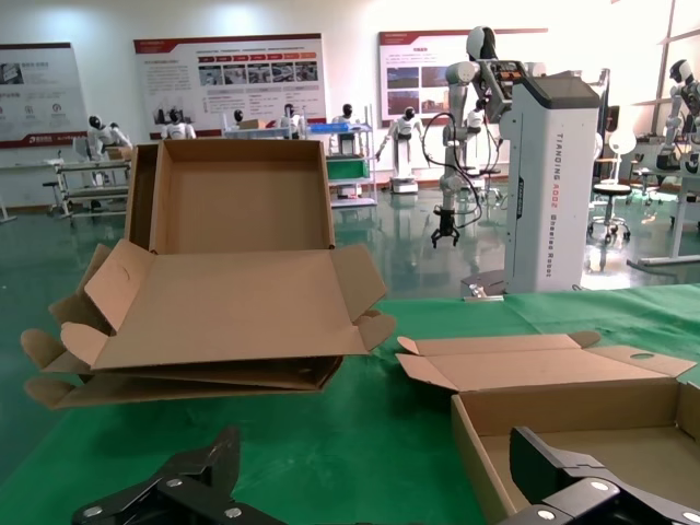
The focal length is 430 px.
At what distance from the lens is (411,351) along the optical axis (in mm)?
550

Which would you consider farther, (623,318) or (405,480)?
(623,318)

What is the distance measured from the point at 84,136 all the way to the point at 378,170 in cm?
392.1

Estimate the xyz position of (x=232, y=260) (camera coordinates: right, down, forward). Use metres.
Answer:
(-0.153, 0.001, 0.574)

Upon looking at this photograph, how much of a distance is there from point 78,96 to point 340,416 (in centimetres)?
650.4

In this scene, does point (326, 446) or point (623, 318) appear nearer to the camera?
point (326, 446)

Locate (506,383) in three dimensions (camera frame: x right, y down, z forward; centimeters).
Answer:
(16.1, 12.4, 42.9)

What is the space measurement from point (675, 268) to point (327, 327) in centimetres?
394.3

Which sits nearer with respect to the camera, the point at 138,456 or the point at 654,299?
the point at 138,456

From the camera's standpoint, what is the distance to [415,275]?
3.32 meters

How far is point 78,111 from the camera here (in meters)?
5.51

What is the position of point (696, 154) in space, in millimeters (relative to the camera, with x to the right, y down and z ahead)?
(2688, -813, 3267)

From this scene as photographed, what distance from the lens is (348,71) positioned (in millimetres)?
5828

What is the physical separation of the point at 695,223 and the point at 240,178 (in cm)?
526.2

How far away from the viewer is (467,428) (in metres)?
0.36

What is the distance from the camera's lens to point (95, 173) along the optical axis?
5.36 meters

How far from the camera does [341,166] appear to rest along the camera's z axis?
16.268 ft

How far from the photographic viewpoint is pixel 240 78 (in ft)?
18.67

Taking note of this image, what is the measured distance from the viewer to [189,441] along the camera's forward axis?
0.43m

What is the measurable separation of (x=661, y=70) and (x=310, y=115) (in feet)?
14.95

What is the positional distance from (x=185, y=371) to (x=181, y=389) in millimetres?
18

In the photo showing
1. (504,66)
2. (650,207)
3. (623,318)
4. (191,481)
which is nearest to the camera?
(191,481)

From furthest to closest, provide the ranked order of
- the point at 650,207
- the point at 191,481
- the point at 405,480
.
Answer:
the point at 650,207
the point at 405,480
the point at 191,481
